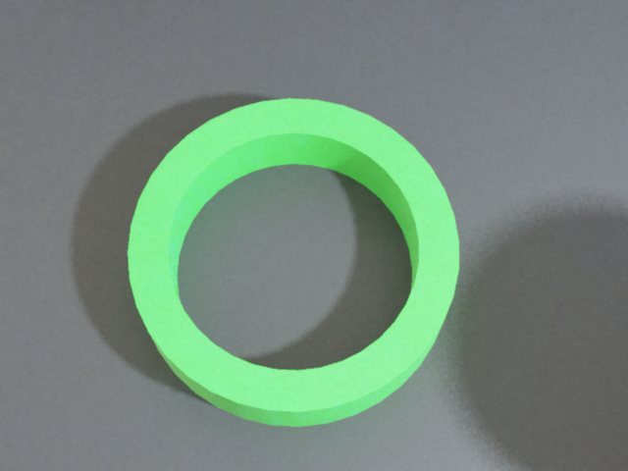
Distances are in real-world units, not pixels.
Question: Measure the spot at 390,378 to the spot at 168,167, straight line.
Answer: 9.5cm.

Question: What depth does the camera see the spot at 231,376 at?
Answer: 32.0cm.

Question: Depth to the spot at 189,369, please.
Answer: 32.1cm.

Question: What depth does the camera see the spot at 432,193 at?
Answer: 34.0cm.

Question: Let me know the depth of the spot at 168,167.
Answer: 34.2cm.

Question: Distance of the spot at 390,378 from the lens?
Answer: 32.0cm.

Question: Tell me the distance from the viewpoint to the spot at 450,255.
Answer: 33.3cm.

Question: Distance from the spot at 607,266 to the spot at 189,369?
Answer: 13.9cm.

